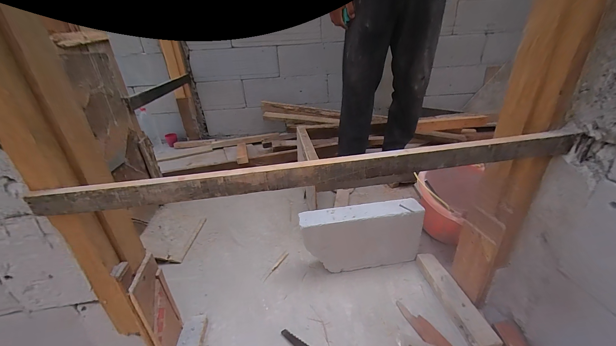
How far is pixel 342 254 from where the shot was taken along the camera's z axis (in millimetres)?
811

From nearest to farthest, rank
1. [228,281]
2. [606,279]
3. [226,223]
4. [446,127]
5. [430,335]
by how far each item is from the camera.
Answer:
[606,279] → [430,335] → [228,281] → [226,223] → [446,127]

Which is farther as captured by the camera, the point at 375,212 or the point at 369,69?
the point at 369,69

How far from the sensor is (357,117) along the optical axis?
3.960 feet

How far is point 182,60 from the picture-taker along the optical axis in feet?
5.951

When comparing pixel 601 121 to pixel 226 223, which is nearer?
pixel 601 121

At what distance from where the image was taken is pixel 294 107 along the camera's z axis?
6.201 feet

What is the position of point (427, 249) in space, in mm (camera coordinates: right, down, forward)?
(423, 270, 917)

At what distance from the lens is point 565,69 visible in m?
0.430

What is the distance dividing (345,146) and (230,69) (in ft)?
3.700

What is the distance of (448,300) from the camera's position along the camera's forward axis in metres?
0.688

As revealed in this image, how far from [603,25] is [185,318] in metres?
1.039

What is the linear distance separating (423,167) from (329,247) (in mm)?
447

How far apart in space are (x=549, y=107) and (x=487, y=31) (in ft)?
6.754

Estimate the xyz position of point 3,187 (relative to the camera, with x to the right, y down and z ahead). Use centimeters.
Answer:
(-44.2, 2.1, 37.7)

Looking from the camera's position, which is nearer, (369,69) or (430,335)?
(430,335)

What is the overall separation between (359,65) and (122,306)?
1.088m

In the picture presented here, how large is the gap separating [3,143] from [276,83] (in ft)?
5.747

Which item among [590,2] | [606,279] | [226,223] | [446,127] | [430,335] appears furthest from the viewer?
[446,127]

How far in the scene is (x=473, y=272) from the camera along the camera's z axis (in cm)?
66.8

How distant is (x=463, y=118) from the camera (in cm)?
154.1

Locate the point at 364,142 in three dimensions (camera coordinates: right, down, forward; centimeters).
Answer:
(27.7, -15.0, 127.6)

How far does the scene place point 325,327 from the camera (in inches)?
26.35
